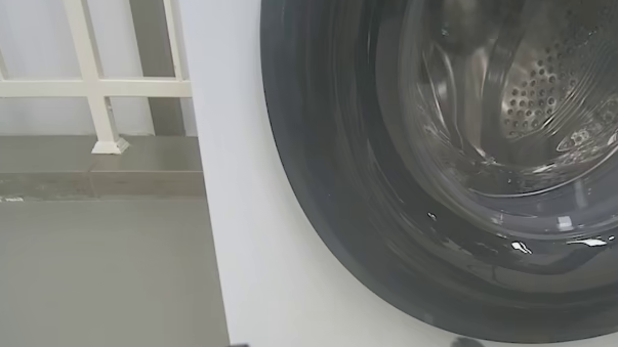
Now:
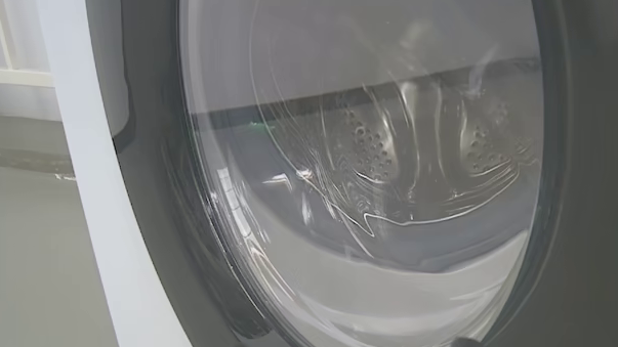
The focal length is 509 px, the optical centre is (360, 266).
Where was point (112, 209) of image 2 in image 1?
[251, 217]
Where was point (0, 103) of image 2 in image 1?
out of view
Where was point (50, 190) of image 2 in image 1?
out of view
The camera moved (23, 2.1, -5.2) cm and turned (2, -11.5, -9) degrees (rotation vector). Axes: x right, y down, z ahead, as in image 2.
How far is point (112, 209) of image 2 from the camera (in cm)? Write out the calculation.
Same point in image 1: (251, 217)
Lens distortion: small
Without the rotation = (251, 217) rotated by (-2, 11.5, 9) degrees = (362, 228)
Shift in x = 362 - 112 = 250 px
Pixels from centre = 362 - 360 = 2 px
Depth = (focal length · move right - pixels from centre · move ahead) / shift = (509 · 23 - 2 · (-5.2)) / 250 = (11707 - (-10.4)) / 250 = 11717.4 / 250 = 46.9 cm
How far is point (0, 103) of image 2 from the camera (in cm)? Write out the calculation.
Same point in image 1: out of view, so can't triangulate
Estimated depth ≈ 127.2 cm
